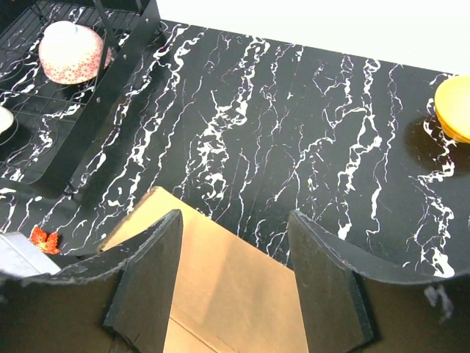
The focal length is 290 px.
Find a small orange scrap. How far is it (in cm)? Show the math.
Pixel: (45, 243)
Endpoints: (30, 236), (57, 244)
Size in the image = √((57 - 30)² + (244 - 236)²) = 28 px
Real size ≈ 3.8 cm
Distance from the camera = focal length × real size / size in the image = 290 × 3.8 / 28 = 39.4 cm
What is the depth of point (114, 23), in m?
0.585
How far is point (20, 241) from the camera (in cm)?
13.0
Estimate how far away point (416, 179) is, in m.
0.414
